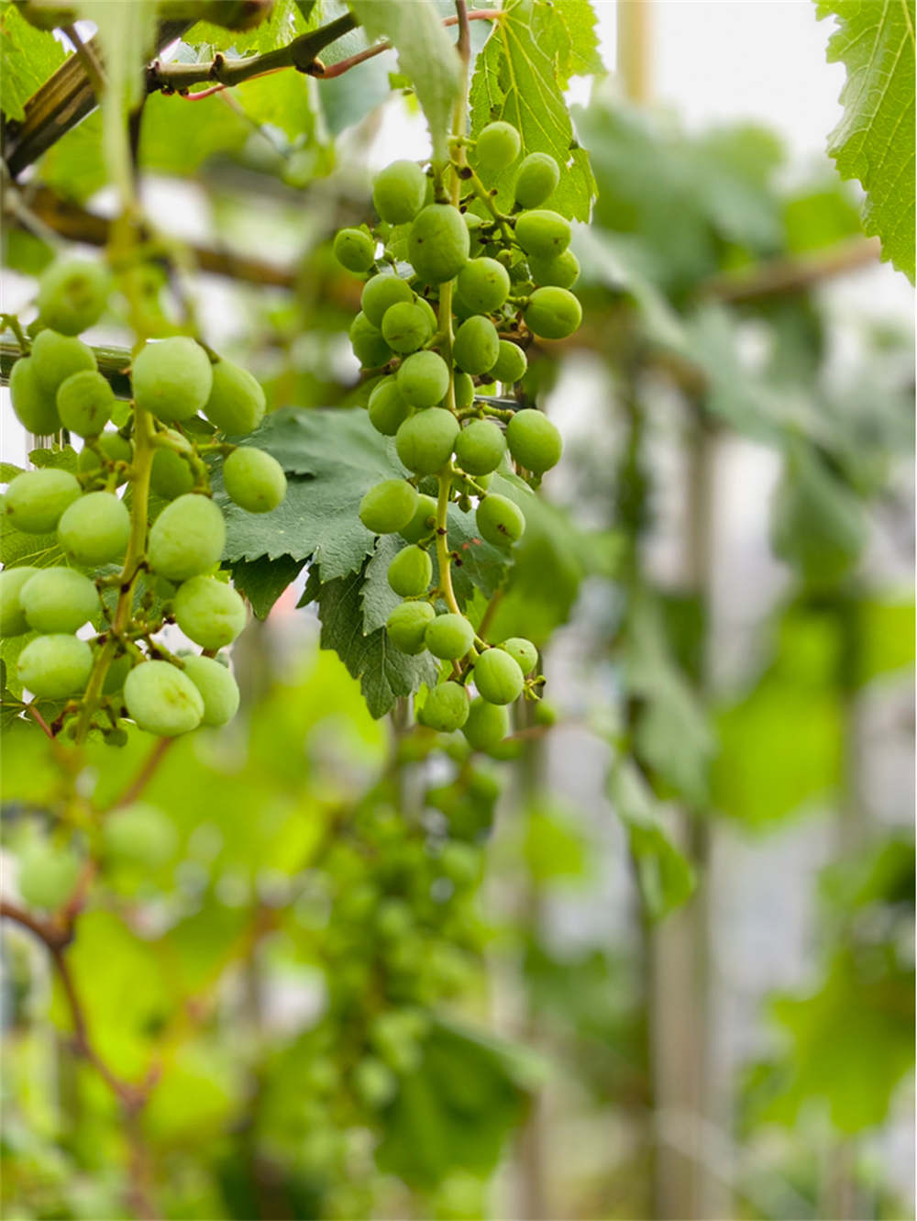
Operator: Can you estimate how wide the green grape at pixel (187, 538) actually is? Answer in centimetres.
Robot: 1.6 cm
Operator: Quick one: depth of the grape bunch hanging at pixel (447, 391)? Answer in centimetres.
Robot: 36.4 cm
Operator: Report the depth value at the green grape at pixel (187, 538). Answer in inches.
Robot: 12.8 in
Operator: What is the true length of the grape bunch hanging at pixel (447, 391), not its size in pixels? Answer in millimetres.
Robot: 138 mm
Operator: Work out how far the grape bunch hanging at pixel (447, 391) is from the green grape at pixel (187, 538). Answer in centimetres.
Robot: 7.6 cm
